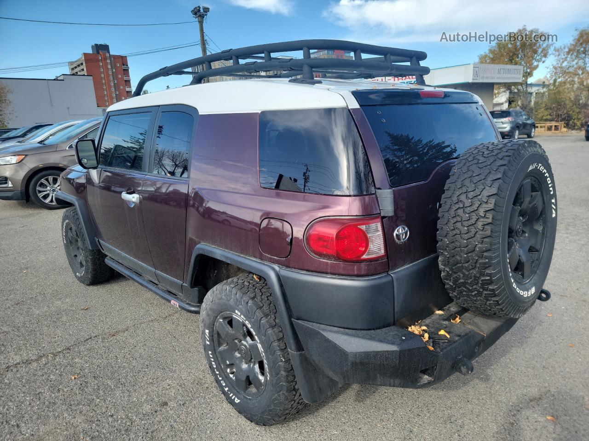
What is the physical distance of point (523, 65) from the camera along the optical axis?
36.7m

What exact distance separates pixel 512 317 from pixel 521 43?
4259cm

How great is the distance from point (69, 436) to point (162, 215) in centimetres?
140

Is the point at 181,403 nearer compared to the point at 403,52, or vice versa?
the point at 181,403

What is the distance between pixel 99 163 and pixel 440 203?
310 centimetres

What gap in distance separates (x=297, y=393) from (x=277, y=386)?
120mm

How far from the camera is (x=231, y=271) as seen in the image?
268 centimetres

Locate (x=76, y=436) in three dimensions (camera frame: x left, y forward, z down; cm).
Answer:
(123, 229, 122)

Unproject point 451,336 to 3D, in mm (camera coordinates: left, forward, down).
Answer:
(-807, 2086, 596)

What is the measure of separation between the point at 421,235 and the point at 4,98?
199 ft

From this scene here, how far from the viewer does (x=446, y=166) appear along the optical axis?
2.28 meters

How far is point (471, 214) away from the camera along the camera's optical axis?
6.33 ft

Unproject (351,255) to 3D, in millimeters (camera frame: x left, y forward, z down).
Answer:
(-266, 1887, 162)

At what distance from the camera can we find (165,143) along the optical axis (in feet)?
9.45

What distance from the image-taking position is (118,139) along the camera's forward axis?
11.6ft

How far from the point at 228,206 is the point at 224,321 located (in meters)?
0.68

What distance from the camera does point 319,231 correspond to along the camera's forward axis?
190cm

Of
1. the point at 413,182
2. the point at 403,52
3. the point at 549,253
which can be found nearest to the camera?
the point at 413,182

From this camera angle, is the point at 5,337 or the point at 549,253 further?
the point at 5,337

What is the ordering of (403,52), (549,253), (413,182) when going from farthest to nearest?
(403,52)
(549,253)
(413,182)

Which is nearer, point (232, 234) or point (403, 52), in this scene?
point (232, 234)

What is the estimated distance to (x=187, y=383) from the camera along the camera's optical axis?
2.73 metres

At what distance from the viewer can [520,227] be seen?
227 centimetres
